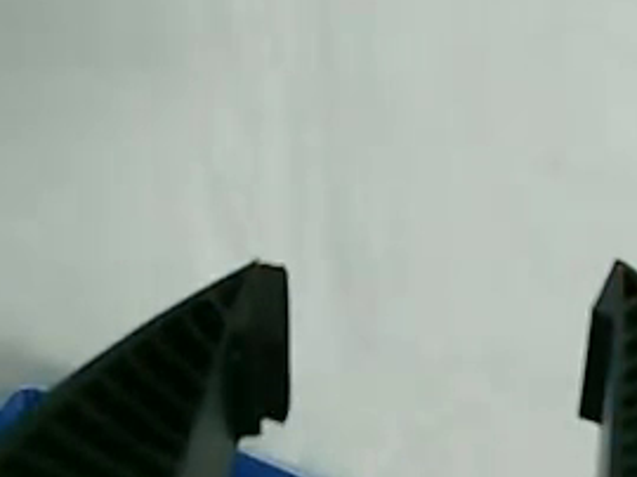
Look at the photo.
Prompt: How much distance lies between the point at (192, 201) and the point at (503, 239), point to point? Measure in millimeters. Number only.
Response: 66

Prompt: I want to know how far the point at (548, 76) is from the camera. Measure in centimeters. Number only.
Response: 21.0

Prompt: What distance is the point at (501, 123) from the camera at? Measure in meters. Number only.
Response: 0.213

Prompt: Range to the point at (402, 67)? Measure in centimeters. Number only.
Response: 21.4

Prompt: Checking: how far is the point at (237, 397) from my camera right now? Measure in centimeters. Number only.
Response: 12.0

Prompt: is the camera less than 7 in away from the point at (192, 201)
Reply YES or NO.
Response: NO

